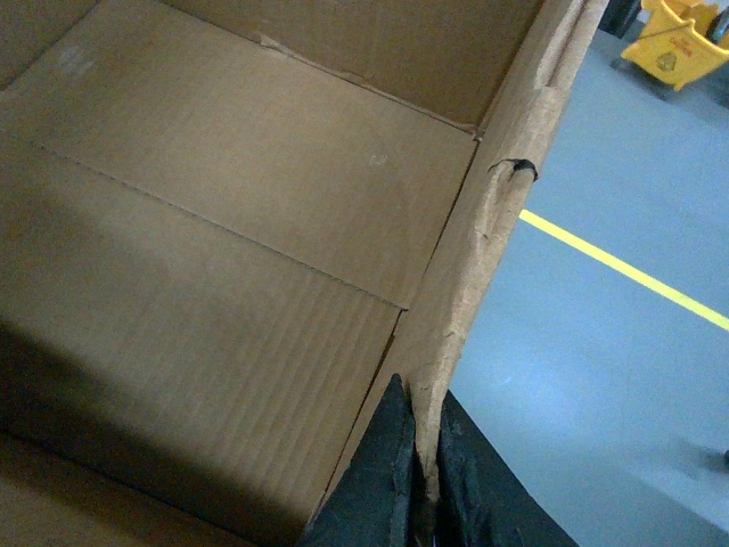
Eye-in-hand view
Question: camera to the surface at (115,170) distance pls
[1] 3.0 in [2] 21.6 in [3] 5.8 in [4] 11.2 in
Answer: [4] 11.2 in

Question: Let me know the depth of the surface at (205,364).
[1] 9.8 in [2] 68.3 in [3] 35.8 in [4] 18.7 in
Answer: [1] 9.8 in

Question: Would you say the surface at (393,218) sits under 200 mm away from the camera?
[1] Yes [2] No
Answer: [2] No

